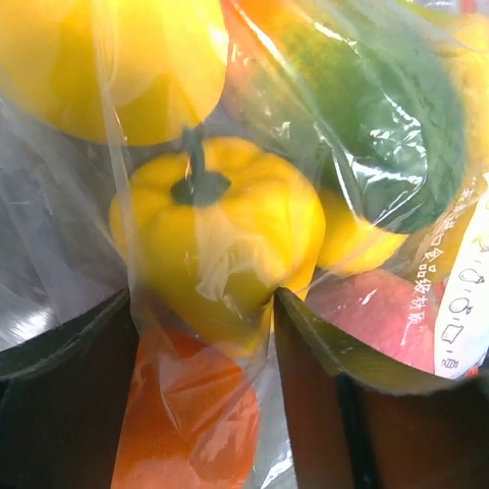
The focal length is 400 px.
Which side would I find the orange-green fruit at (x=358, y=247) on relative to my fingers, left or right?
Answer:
From what I can see, right.
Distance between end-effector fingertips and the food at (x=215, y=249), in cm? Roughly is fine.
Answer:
Something like 3 cm.
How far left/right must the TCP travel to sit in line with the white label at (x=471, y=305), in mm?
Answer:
Estimate: 113 mm to the right.
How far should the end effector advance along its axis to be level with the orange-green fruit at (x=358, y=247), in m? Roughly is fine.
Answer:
It's 0.02 m.
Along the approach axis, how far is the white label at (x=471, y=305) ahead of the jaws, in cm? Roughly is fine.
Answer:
I'd say 1 cm.
